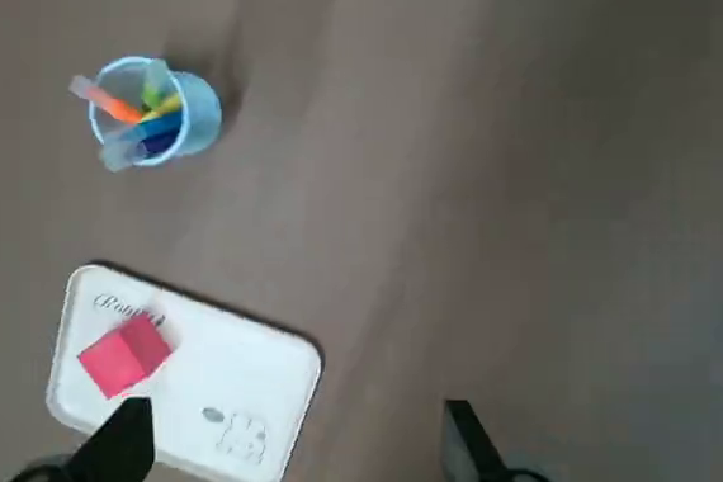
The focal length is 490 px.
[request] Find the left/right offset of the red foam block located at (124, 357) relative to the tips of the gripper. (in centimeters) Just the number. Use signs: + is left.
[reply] +20.9
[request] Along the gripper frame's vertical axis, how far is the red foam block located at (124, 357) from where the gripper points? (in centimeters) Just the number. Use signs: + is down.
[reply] +10.8
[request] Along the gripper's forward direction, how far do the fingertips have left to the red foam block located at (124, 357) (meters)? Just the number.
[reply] 0.343
